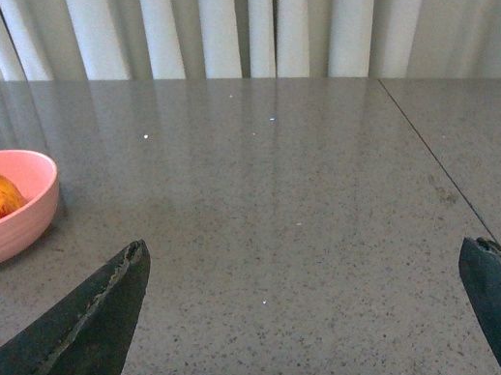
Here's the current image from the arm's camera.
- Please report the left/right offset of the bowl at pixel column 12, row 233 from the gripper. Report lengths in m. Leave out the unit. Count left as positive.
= 0.194
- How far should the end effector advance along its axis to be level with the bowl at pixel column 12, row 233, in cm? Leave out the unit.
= 14.3
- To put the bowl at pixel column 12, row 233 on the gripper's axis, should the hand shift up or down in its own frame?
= down
